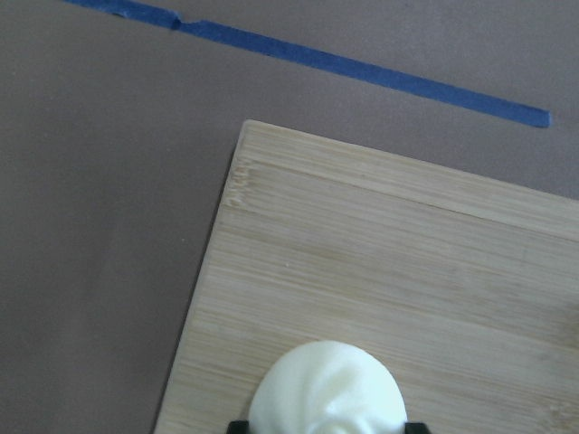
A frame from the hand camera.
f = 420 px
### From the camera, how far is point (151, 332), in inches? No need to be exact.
Roughly 7 in from the viewpoint.

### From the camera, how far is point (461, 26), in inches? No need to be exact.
Roughly 9 in.

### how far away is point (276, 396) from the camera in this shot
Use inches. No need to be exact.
6 in or so.

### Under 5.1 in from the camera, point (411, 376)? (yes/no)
No

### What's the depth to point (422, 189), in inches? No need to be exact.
Its depth is about 7 in.

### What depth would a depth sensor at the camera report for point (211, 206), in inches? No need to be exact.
8 in or so.

